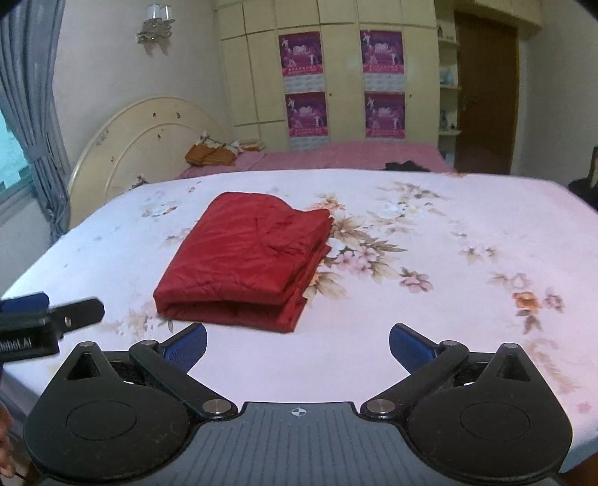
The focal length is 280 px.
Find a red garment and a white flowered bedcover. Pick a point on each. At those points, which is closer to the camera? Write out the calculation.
Red garment: pixel (246, 265), depth ≈ 37.9 cm
White flowered bedcover: pixel (482, 262), depth ≈ 46.0 cm
Depths: 37.9 < 46.0
Closer to the camera: red garment
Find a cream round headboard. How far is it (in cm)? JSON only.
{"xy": [146, 140], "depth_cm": 145.4}
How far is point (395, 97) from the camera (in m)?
2.245
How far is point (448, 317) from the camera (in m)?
0.366
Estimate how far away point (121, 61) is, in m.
1.113
